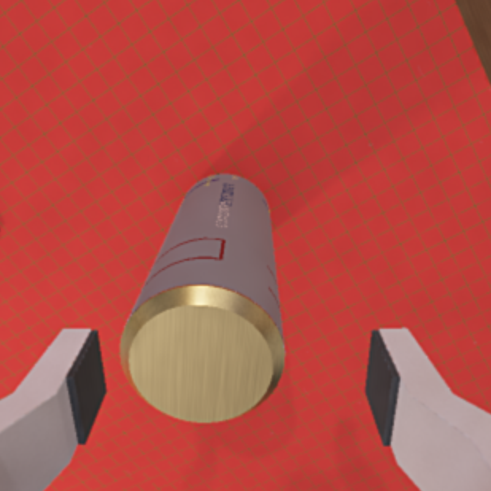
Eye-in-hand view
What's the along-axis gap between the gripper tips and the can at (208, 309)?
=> Estimated 0.009 metres.
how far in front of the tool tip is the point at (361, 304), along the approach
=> Close to 0.141 metres.
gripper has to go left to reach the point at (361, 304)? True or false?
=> False
